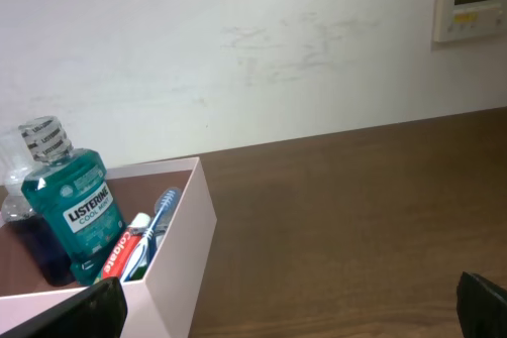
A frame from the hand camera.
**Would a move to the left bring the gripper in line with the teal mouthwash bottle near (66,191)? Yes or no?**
yes

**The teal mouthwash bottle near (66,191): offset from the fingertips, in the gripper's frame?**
201 millimeters left, 68 millimeters down, 194 millimeters forward

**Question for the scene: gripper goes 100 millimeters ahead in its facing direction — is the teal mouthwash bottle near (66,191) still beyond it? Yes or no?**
yes

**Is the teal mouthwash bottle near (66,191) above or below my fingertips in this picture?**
above

